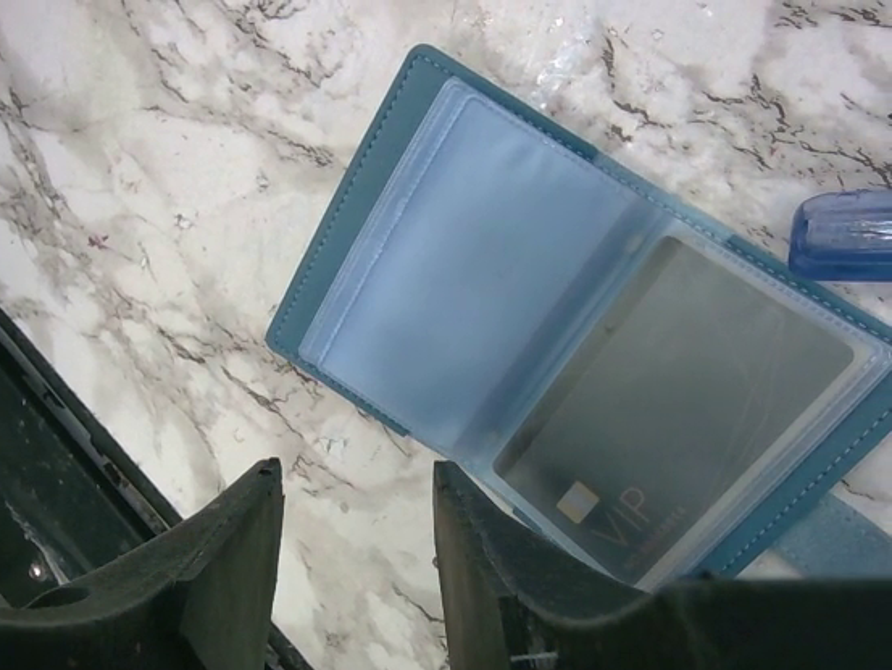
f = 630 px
> Of the black frame rail and the teal card holder, which lies nearer to the camera?
The teal card holder.
> Sanity check: how long is the dark VIP card really (millimeters)?
85 millimeters.
> I'm curious how wide the dark VIP card is. (in millimeters)
55 millimeters.
> Report the depth value at the dark VIP card. (in millimeters)
168 millimeters.
